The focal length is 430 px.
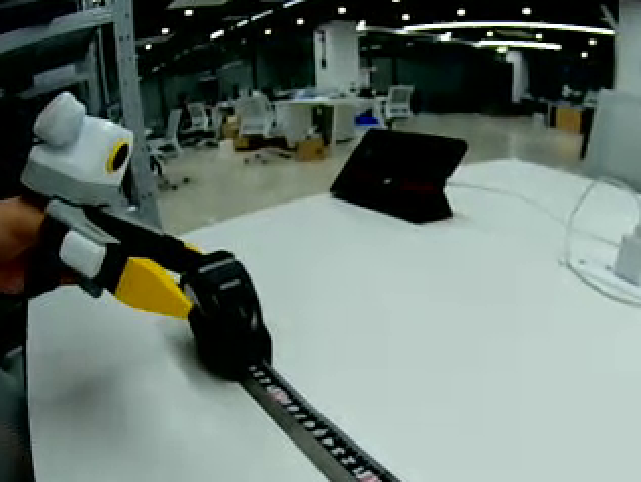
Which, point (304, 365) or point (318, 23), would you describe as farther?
point (318, 23)

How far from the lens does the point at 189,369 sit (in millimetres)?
328

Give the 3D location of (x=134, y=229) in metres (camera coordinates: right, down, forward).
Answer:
(-0.147, -0.015, 0.320)

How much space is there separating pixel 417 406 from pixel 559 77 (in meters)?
6.308

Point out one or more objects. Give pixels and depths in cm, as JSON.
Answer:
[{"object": "case", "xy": [227, 316], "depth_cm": 30.3}, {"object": "blade", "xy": [373, 478], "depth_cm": 20.4}]

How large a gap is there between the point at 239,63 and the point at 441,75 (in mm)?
2839

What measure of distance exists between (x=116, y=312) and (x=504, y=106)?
614.2 cm

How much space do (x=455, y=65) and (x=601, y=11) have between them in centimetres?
229.7

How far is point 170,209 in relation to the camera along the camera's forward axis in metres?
3.366

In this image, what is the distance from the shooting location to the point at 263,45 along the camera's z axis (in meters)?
5.719

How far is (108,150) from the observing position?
0.920ft

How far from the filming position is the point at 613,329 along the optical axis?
1.073ft

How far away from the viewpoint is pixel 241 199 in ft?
10.977

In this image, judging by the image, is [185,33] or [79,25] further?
[185,33]

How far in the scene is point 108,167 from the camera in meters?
0.285

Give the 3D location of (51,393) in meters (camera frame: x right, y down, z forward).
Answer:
(-0.245, 0.119, 0.312)

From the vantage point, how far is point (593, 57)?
463.0 cm
